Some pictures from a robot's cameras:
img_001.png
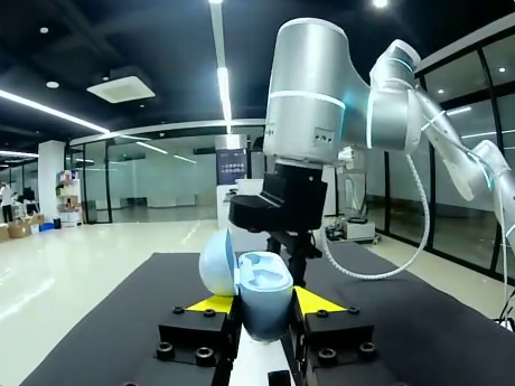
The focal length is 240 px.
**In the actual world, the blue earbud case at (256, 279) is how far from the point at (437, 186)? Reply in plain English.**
The segment joining the blue earbud case at (256, 279) and the point at (437, 186) has a length of 3.09 meters.

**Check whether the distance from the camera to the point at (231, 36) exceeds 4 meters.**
nope

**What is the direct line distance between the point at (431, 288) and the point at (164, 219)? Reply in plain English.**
The straight-line distance between the point at (431, 288) and the point at (164, 219) is 5.23 meters.

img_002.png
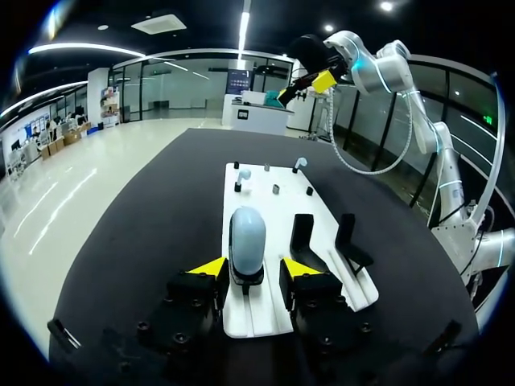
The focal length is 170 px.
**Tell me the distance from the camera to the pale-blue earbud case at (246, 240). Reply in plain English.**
From where the picture was taken, the pale-blue earbud case at (246, 240) is about 0.11 meters away.

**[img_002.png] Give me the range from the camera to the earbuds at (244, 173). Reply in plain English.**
Measured from the camera, the earbuds at (244, 173) are 0.24 meters away.

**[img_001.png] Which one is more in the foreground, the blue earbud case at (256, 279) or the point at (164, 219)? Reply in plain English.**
In the comparison between the blue earbud case at (256, 279) and the point at (164, 219), the closer to the camera is the blue earbud case at (256, 279).

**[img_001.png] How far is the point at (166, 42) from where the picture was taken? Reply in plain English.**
The point at (166, 42) is at a depth of 2.51 meters.

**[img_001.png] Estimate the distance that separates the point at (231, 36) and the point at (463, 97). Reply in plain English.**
A string stretched from the point at (231, 36) to the point at (463, 97) would measure 2.99 meters.

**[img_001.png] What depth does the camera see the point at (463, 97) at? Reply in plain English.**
The distance from the camera to the point at (463, 97) is 1.82 meters.

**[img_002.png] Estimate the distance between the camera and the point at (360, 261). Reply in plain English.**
From where the picture was taken, the point at (360, 261) is about 0.14 meters away.

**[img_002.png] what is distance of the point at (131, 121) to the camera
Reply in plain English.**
The point at (131, 121) is at a depth of 3.91 meters.

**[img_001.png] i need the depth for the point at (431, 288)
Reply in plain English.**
The point at (431, 288) lies at roughly 0.35 meters from the camera.

